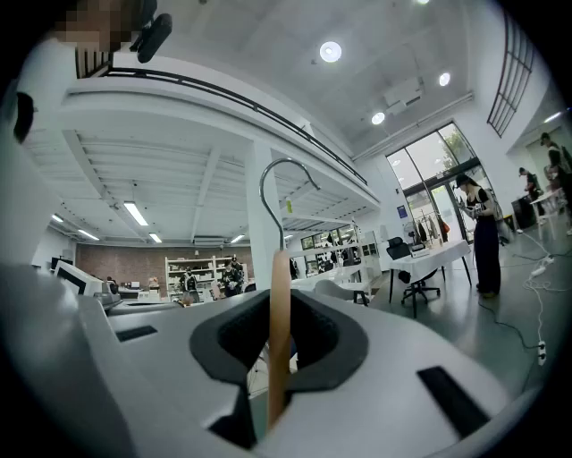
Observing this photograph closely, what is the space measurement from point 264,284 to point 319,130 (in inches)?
186.50

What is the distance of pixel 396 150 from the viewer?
13.415 ft

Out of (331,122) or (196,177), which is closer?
(196,177)

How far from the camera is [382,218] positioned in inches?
174.14

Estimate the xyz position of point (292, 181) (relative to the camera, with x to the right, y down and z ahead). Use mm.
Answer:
(149, -894, 2666)

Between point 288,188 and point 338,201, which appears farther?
point 338,201

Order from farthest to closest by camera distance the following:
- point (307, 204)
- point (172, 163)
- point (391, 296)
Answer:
point (307, 204), point (391, 296), point (172, 163)

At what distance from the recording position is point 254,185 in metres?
1.221

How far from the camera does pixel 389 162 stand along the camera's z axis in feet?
14.088

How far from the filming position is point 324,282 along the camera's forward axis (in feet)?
4.577

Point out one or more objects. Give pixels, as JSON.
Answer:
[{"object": "bent metal hook", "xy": [262, 194]}]

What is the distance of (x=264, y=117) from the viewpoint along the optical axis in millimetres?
1446

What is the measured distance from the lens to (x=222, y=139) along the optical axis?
1228 millimetres

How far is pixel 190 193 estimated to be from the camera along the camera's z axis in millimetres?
2335

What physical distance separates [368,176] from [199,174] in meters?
5.706

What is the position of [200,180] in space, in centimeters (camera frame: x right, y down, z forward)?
(-147.7, -78.6, 207.8)

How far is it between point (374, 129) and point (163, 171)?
6802 mm

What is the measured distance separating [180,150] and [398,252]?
3.750 metres
